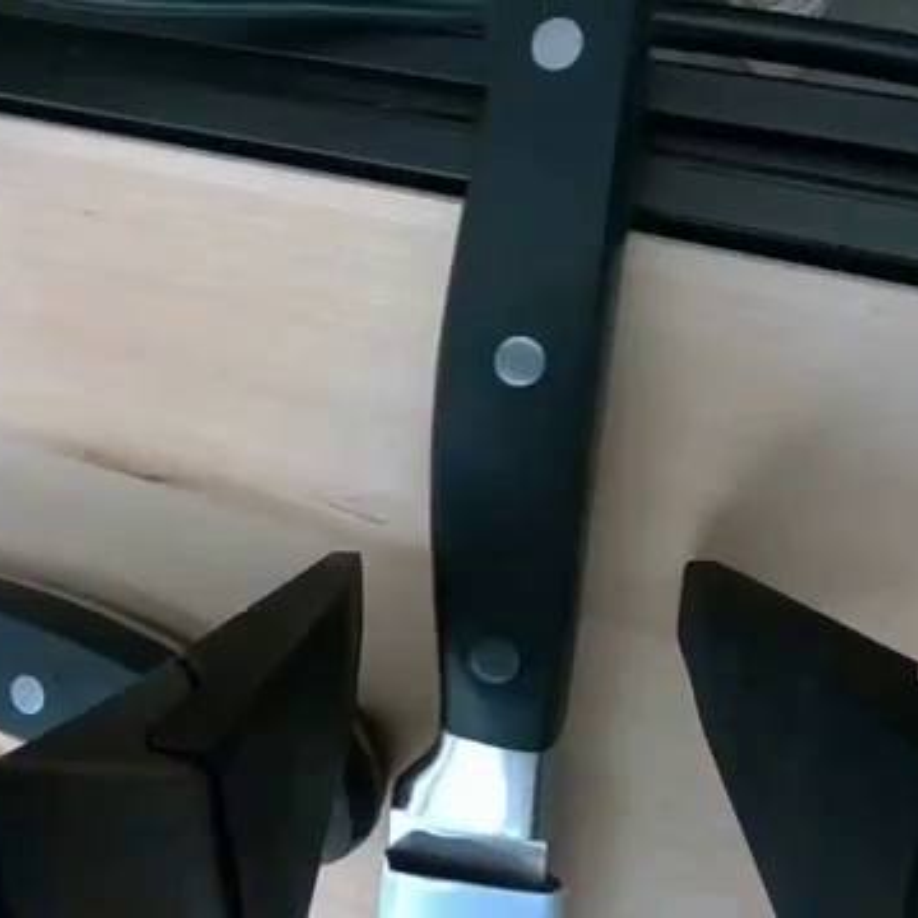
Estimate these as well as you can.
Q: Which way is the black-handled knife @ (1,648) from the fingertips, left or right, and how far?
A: Left by 71 mm
